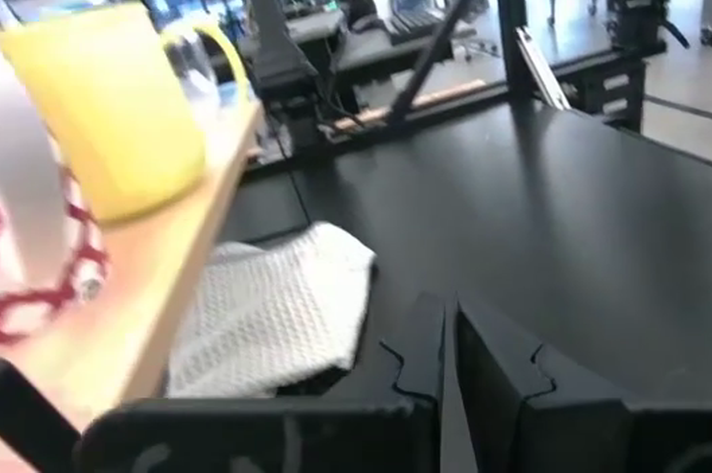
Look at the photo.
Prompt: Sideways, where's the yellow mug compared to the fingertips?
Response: Left 145 millimetres

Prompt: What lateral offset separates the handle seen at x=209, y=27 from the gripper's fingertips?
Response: Left 119 millimetres

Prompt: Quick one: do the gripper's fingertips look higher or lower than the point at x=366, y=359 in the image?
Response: Higher

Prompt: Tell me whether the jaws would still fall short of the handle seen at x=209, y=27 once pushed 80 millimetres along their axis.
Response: Yes

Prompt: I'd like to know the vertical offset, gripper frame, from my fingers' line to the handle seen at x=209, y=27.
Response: Up 82 millimetres

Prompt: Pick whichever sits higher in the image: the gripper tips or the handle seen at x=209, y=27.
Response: The handle seen at x=209, y=27

